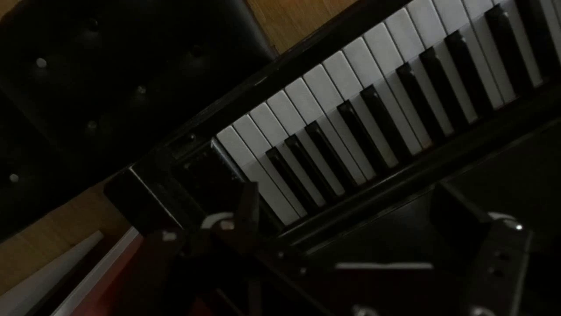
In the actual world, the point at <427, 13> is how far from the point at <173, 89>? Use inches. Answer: About 18.6 inches
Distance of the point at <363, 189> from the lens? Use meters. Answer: About 0.376 meters
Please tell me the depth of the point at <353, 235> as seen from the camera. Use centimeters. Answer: About 35.9 centimeters
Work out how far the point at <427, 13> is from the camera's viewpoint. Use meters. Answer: About 0.313 meters
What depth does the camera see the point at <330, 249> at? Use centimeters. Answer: About 36.7 centimeters
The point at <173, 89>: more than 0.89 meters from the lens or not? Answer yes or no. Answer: No
